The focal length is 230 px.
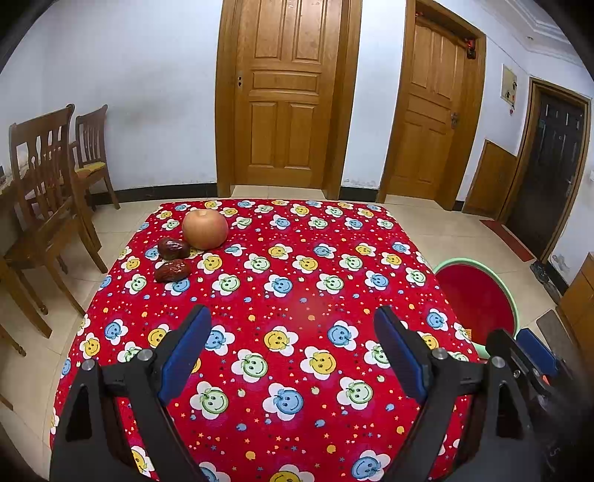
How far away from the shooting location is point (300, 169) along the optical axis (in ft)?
6.197

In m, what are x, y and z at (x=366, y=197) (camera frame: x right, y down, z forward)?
(0.620, -0.417, 1.868)

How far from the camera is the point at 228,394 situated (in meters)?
0.182

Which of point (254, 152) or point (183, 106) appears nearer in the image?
point (183, 106)

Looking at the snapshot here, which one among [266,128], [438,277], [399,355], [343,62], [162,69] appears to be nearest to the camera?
[399,355]

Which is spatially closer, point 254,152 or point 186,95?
point 186,95

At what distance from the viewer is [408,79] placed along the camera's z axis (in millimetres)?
1274

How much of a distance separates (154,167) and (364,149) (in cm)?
166.9

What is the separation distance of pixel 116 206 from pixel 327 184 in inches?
72.91

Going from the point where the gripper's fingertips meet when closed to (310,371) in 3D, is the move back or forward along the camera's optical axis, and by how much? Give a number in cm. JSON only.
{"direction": "forward", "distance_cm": 8.1}

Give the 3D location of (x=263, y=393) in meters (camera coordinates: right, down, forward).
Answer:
(-0.030, 0.144, 0.186)

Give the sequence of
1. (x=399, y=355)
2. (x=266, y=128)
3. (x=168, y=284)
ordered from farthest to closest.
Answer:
1. (x=266, y=128)
2. (x=168, y=284)
3. (x=399, y=355)

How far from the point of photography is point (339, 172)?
1720mm

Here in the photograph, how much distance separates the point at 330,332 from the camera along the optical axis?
0.826 ft

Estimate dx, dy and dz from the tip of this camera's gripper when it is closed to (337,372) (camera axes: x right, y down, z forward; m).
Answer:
(0.046, 0.100, 0.082)

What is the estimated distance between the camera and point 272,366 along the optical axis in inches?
8.37

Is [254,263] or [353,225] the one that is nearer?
[254,263]

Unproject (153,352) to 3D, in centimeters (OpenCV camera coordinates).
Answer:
(-5.4, 4.1, 6.8)

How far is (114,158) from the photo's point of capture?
135.5cm

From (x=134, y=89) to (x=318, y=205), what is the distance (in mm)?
1734

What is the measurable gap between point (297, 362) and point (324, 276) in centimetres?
14.0

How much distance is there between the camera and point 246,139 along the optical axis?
1713mm

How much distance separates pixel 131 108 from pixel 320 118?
152.0 cm

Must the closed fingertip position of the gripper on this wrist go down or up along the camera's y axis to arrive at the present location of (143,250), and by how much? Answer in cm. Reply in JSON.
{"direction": "up", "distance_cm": 2.6}

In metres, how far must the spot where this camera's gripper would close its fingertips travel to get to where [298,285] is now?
0.183

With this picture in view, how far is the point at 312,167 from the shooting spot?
188.4 cm

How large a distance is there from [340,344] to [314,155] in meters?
1.811
